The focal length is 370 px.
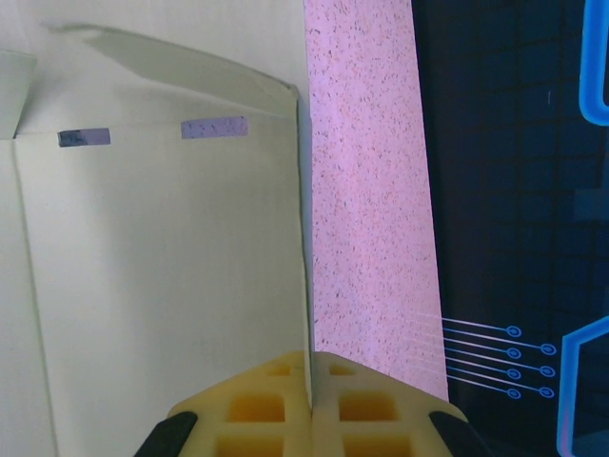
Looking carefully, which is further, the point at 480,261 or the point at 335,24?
the point at 480,261

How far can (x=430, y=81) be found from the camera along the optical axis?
0.412 meters

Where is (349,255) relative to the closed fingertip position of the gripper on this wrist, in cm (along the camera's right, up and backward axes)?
(3.4, 1.6, -21.2)

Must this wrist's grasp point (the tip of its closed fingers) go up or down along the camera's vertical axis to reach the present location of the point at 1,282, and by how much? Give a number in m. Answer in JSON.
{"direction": "up", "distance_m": 0.019}

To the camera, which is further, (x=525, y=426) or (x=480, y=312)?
(x=525, y=426)

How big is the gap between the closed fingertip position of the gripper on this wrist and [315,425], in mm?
33

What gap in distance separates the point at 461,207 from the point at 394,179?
0.143 m

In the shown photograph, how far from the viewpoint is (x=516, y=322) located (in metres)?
0.482

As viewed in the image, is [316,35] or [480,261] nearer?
[316,35]

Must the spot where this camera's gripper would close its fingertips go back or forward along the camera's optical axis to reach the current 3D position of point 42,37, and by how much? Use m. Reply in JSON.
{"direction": "forward", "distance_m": 0.031}

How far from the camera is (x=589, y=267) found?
0.405 metres

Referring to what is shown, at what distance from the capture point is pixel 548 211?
40.5 cm

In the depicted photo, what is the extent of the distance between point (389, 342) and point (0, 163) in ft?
1.142

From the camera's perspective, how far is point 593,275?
406mm

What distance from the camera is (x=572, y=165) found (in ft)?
1.225

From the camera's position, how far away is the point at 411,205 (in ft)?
1.318

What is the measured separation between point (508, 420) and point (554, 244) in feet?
1.008

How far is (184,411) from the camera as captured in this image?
64 mm

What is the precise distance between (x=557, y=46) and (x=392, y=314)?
0.973 feet

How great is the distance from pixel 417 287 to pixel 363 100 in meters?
0.227

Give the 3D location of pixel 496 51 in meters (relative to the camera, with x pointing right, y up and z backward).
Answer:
(0.190, 0.180, -0.368)

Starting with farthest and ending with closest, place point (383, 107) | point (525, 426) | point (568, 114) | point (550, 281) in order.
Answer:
point (525, 426)
point (550, 281)
point (568, 114)
point (383, 107)

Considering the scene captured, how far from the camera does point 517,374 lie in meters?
0.514

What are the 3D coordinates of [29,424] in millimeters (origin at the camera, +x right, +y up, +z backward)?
(-97, -67, -130)

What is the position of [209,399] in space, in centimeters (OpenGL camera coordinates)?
(-1.8, -3.1, -6.8)

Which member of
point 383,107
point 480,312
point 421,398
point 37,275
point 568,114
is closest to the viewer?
point 421,398

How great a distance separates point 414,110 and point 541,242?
8.30 inches
